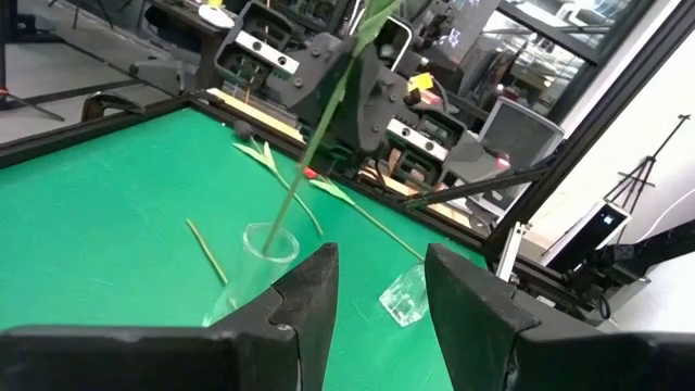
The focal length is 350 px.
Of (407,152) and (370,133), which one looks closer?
(370,133)

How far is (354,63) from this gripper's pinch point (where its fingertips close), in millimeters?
115

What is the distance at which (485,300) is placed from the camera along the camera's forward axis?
6.8 cm

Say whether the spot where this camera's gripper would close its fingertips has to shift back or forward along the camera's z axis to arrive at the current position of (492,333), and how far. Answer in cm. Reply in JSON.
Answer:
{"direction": "back", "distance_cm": 4.4}

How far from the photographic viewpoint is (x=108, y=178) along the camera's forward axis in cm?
46.0

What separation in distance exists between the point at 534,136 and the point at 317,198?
1.884m

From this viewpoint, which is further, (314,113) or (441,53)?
(441,53)

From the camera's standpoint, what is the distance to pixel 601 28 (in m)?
3.123

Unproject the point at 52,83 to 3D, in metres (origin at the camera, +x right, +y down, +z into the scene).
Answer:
(-1.855, -0.720, 2.162)

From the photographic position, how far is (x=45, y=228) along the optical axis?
1.182ft

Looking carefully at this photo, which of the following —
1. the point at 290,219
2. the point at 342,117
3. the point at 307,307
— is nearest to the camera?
the point at 307,307

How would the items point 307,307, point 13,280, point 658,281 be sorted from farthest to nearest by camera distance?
point 658,281, point 13,280, point 307,307

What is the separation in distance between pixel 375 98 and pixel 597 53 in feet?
12.640

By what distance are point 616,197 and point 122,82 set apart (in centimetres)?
453.0

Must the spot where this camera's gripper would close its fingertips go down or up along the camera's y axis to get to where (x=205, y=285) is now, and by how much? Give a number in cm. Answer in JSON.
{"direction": "down", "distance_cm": 7.7}

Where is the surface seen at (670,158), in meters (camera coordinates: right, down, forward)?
(2.988, -0.383, 3.253)

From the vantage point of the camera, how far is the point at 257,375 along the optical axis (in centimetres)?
4.1

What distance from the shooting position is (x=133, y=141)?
0.549m

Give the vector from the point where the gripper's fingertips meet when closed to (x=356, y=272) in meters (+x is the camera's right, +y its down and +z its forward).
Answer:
(-0.001, 0.092, 0.425)

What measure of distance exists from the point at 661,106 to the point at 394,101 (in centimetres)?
410.3

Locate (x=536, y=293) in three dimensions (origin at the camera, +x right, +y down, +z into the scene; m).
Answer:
(0.422, 0.215, 0.792)

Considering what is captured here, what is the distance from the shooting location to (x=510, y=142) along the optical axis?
2188mm

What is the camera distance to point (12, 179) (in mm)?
391

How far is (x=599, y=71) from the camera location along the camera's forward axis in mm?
3133

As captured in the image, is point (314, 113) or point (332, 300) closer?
point (332, 300)

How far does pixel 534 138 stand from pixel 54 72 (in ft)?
10.112

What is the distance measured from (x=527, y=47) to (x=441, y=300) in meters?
3.911
